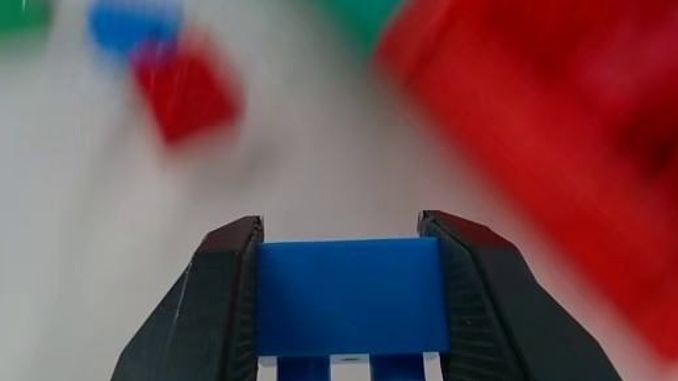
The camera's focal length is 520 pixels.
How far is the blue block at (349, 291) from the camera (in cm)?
8.4
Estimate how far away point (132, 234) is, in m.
0.171
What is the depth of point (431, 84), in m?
0.157
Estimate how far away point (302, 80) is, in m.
0.205
